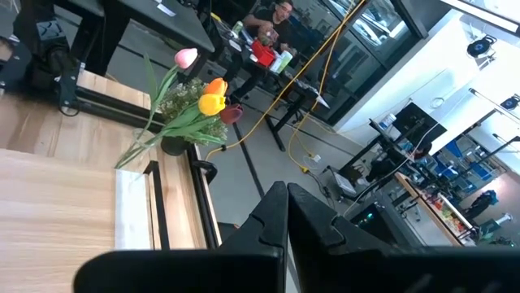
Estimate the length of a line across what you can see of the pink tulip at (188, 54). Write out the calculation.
Actual size ≈ 4.7 cm
Edges: (178, 65), (195, 48)
Size in pixels = sqrt((195 - 178)^2 + (65 - 48)^2) = 24 px
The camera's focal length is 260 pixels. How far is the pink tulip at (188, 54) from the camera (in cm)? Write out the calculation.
Depth = focal length * actual size / size in pixels = 260 * 4.7 / 24 = 50.9 cm
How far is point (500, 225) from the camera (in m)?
3.625
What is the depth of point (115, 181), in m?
0.386
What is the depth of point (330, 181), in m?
3.648
